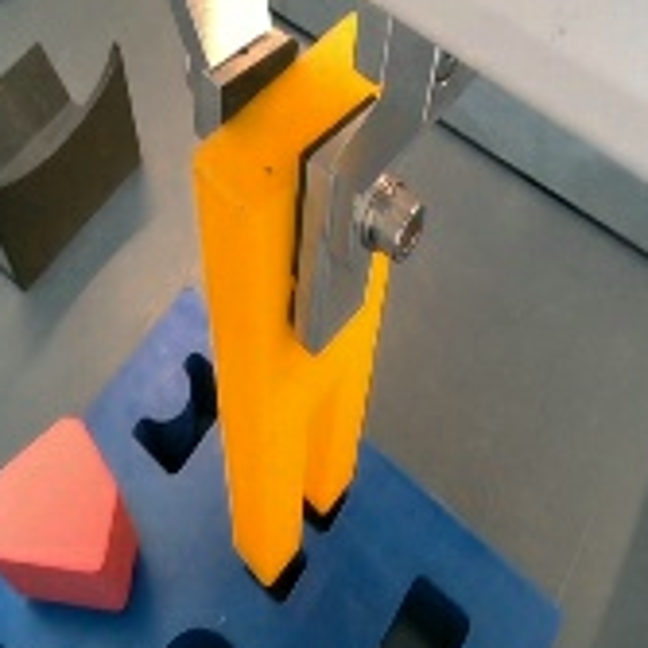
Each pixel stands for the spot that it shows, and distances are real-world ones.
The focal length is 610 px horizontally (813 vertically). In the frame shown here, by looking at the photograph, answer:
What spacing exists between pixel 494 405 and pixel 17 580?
0.275 m

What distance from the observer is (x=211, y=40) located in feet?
0.413

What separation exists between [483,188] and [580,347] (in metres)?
0.111

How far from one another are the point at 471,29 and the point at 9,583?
24.7 centimetres

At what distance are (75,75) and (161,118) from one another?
8.8cm

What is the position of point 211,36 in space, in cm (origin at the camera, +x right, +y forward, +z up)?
(-2.3, 12.6, 4.4)

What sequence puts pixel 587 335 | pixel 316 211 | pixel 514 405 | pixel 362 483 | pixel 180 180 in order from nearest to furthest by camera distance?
pixel 316 211
pixel 362 483
pixel 514 405
pixel 587 335
pixel 180 180

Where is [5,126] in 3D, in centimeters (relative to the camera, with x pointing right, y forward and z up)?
(-24.0, 44.2, 11.3)

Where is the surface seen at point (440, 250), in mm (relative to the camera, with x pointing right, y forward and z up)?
(78, 432, 37)

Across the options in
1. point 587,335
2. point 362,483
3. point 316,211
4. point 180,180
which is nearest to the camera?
point 316,211

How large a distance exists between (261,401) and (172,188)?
0.319m

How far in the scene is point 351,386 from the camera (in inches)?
7.87

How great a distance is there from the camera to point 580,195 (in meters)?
0.450

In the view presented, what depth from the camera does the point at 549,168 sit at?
0.456 metres

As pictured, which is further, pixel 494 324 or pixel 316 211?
pixel 494 324

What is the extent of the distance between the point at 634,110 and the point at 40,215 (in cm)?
39.1

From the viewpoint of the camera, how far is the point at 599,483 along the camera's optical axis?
0.361m

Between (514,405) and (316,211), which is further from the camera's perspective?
(514,405)

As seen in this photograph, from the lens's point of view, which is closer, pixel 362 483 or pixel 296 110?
pixel 296 110

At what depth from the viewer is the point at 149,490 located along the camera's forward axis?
0.289m

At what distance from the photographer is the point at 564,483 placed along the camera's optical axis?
36.0cm

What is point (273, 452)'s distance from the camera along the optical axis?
6.91 inches

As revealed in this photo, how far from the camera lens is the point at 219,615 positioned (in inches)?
10.42
